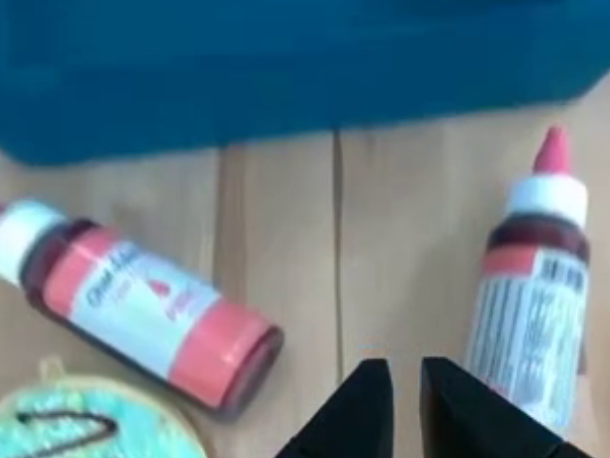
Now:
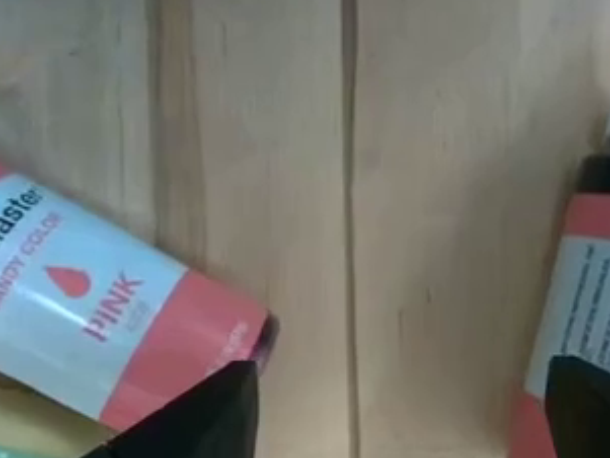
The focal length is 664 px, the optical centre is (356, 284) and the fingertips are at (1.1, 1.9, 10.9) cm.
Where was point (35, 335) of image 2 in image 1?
[137, 318]
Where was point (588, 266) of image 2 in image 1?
[488, 291]
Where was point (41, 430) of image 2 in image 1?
[133, 387]
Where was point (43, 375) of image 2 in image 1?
[138, 346]
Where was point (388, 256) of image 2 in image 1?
[364, 304]
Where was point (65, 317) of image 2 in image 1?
[154, 308]
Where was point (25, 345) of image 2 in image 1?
[130, 324]
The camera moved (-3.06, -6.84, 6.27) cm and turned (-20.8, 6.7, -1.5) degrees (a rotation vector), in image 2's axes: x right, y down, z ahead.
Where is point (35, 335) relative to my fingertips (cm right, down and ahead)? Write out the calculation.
Match in image 1: (137, 318)
Lens distortion: small
Corrected for the turn = (137, 318) rotated by (20.8, -6.7, 1.5) degrees = (34, 57)
Disparity in y = 57 - 335 = -278 px
Pixels from centre = 57 - 284 = -227 px
Depth = (focal length × move down - pixels from centre × move ahead) / disparity = (664 × (-6.84) - (-227) × 6.27) / (-278) = (-4541.76 - (-1423.29)) / (-278) = -3118.47 / (-278) = 11.2 cm
Right of the camera = (x - centre x) × depth / focal length = (35 - 356) × 11.2 / 664 = -5.4 cm
Down from the camera = (y - centre y) × depth / focal length = (335 - 284) × 11.2 / 664 = 0.9 cm
Offset = (right, down, depth) - fingertips = (-5.4, 0.9, 11.2) - (1.1, 1.9, 10.9) = (-6.5, -1.0, 0.3) cm
Between the fingers? no
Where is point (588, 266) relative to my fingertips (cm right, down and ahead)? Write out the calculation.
Match in image 1: (488, 291)
Lens distortion: small
Corrected for the turn = (488, 291) rotated by (20.8, -6.7, 1.5) degrees = (417, 44)
Disparity in y = 44 - 266 = -222 px
Pixels from centre = 44 - 284 = -240 px
Depth = (focal length × move down - pixels from centre × move ahead) / disparity = (664 × (-6.84) - (-240) × 6.27) / (-222) = (-4541.76 - (-1504.8)) / (-222) = -3036.96 / (-222) = 13.7 cm
Right of the camera = (x - centre x) × depth / focal length = (588 - 356) × 13.7 / 664 = 4.8 cm
Down from the camera = (y - centre y) × depth / focal length = (266 - 284) × 13.7 / 664 = -0.4 cm
Offset = (right, down, depth) - fingertips = (4.8, -0.4, 13.7) - (1.1, 1.9, 10.9) = (3.7, -2.3, 2.8) cm
Between the fingers? no
